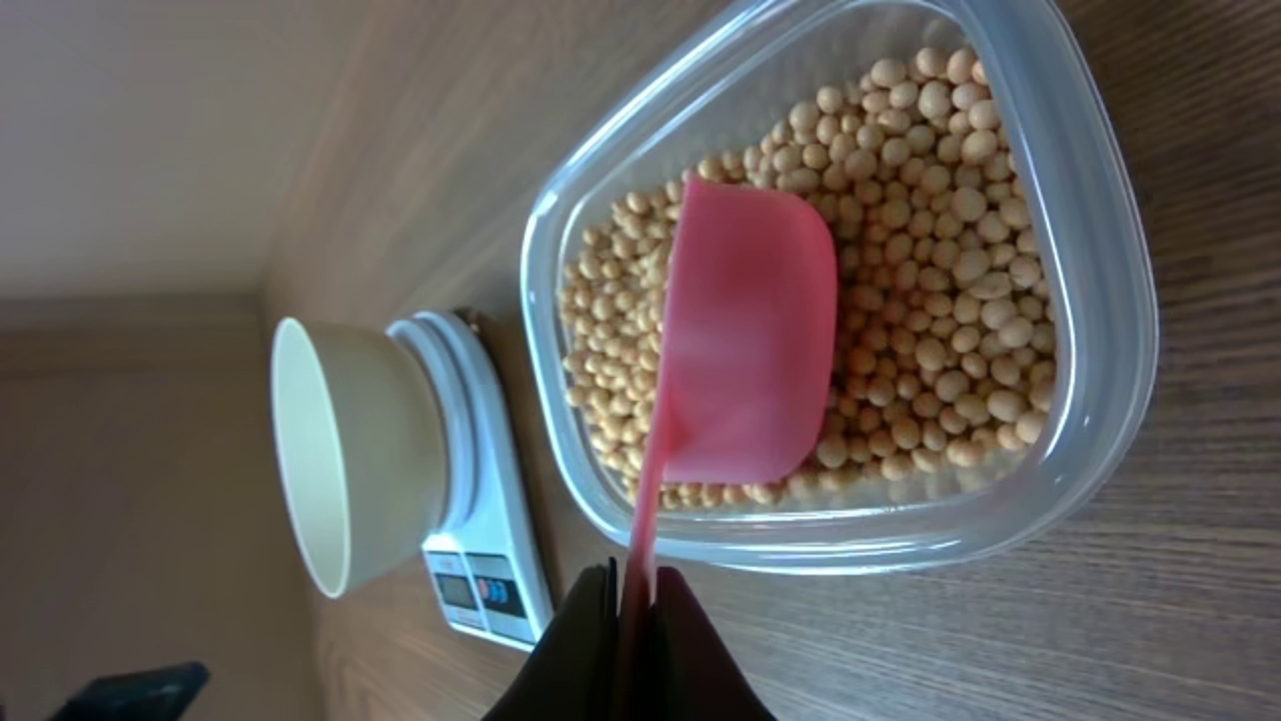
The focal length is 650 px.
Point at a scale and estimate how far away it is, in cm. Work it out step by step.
Pixel: (477, 551)
Edges: (425, 314), (502, 643)
Size in pixels = sqrt((502 - 425)**2 + (643 - 314)**2) = 338 px
Physical size ~ 21.5 cm
Distance = focal length * physical size / size in pixels = 650 * 21.5 / 338 = 41.3 cm
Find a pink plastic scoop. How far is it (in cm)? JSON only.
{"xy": [749, 319], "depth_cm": 12.9}
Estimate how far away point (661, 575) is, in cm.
8.7
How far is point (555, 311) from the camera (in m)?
0.21
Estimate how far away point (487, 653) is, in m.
0.47
